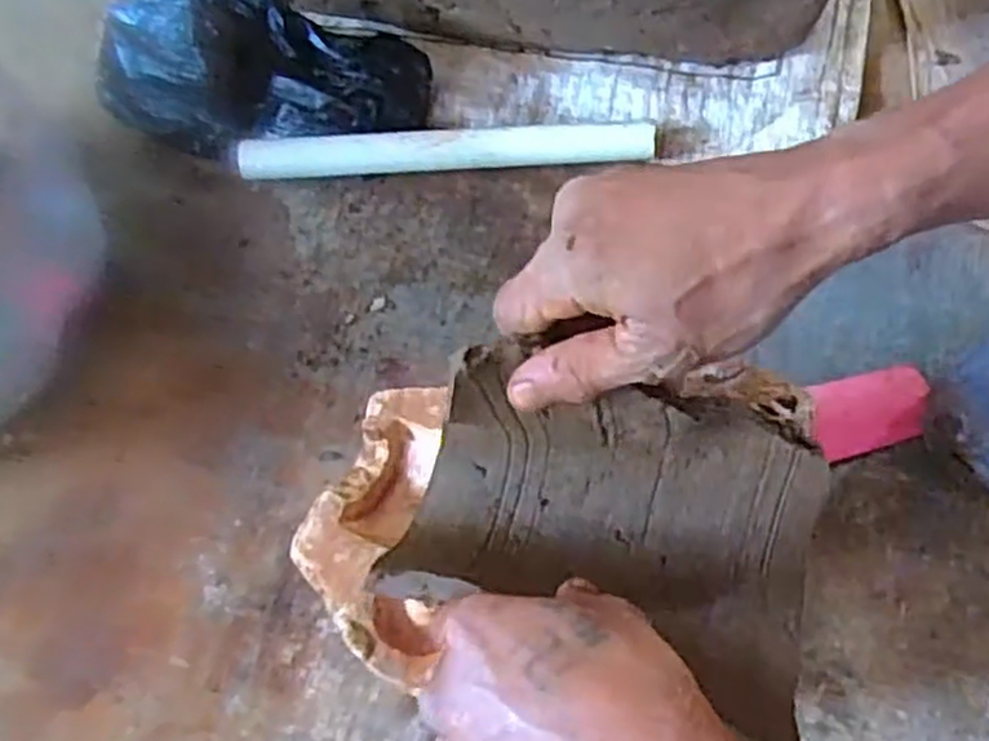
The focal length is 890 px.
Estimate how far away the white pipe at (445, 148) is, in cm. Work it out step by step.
Edge pixels: (234, 161), (656, 140)
True span: about 27.8 cm
Apparent span = sqrt((656 - 234)^2 + (161 - 140)^2) = 423 px
Distance = focal length * true span / apparent span = 890 * 27.8 / 423 = 58.5 cm
